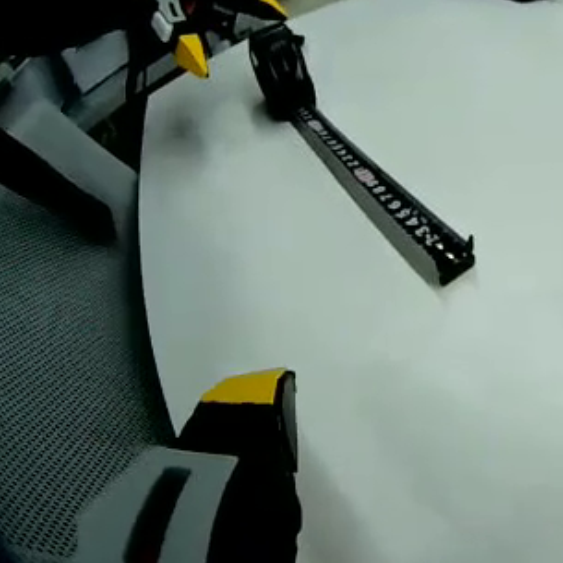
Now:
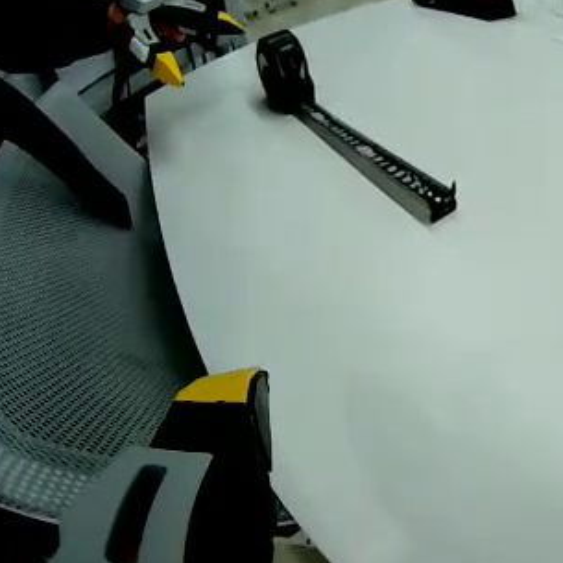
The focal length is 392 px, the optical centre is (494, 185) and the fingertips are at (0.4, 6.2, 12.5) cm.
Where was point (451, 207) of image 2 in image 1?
[467, 265]
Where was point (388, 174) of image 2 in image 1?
[389, 213]
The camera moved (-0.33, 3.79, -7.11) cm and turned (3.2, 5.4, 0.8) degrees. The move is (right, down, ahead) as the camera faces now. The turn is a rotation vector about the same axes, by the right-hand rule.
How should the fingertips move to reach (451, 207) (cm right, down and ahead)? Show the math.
Match in image 1: (467, 265)
Lens distortion: small
Corrected for the turn = (467, 265) rotated by (-3.2, -5.4, -0.8) degrees = (430, 290)
Disparity in y = 290 − 207 = 83 px
Pixels from centre = 290 − 185 = 105 px
Depth = (focal length × move down − pixels from centre × move ahead) / disparity = (392 × 3.79 − 105 × (-7.11)) / 83 = (1485.68 − (-746.55)) / 83 = 2232.23 / 83 = 26.9 cm
Right of the camera = (x − centre x) × depth / focal length = (451 − 494) × 26.9 / 392 = -3.0 cm
Down from the camera = (y − centre y) × depth / focal length = (207 − 185) × 26.9 / 392 = 1.5 cm
Offset = (right, down, depth) − fingertips = (-3.0, 1.5, 26.9) − (0.4, 6.2, 12.5) = (-3.4, -4.7, 14.4) cm
Would closing now pinch that exact spot? no
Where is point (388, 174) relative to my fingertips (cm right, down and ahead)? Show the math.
Match in image 1: (389, 213)
Lens distortion: small
Corrected for the turn = (389, 213) rotated by (-3.2, -5.4, -0.8) degrees = (348, 238)
Disparity in y = 238 − 174 = 64 px
Pixels from centre = 238 − 185 = 53 px
Depth = (focal length × move down − pixels from centre × move ahead) / disparity = (392 × 3.79 − 53 × (-7.11)) / 64 = (1485.68 − (-376.83)) / 64 = 1862.51 / 64 = 29.1 cm
Right of the camera ≈ -8.1 cm
Down from the camera ≈ -0.8 cm
Offset = (right, down, depth) − fingertips = (-8.1, -0.8, 29.1) − (0.4, 6.2, 12.5) = (-8.5, -7.0, 16.6) cm
Would closing now pinch that exact spot? no
